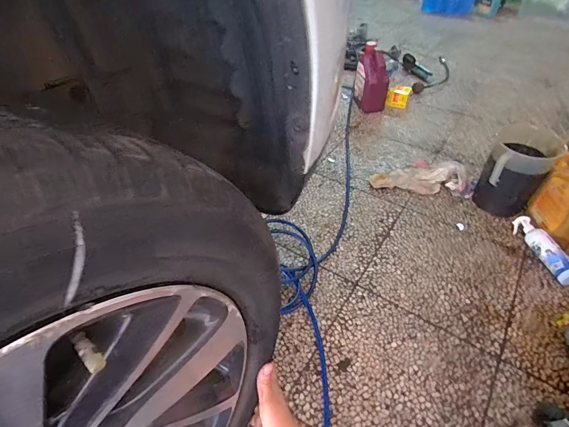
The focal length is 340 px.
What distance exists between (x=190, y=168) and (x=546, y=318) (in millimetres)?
1045

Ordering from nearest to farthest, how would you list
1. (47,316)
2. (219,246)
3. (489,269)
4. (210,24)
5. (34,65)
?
(47,316) < (219,246) < (210,24) < (34,65) < (489,269)

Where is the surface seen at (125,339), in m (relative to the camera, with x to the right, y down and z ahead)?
(-0.130, 0.103, 0.278)

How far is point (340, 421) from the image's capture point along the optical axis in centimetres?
74.8

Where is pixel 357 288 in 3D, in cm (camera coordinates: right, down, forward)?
(21.1, 21.7, 98.0)

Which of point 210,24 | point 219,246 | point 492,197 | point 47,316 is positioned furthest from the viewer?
point 492,197

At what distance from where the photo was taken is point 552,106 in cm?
167.5

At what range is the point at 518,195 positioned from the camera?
106.2 cm

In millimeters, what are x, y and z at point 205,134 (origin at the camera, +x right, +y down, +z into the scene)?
(-121, -120, 519)

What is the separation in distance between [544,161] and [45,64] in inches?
46.19

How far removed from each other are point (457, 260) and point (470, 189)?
1.046 feet

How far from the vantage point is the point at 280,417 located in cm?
48.3

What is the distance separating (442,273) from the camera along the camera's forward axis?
1001 mm

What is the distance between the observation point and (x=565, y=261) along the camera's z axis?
96.4 cm

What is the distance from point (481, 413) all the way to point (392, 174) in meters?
0.779

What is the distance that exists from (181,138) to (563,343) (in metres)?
1.025

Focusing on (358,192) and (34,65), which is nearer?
(34,65)

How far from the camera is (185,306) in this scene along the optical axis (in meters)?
0.308

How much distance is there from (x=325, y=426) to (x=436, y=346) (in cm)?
34.3

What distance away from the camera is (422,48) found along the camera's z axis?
7.093 feet

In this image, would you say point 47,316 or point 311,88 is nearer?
point 47,316

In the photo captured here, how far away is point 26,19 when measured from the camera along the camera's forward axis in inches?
17.05

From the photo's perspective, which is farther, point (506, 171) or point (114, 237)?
point (506, 171)
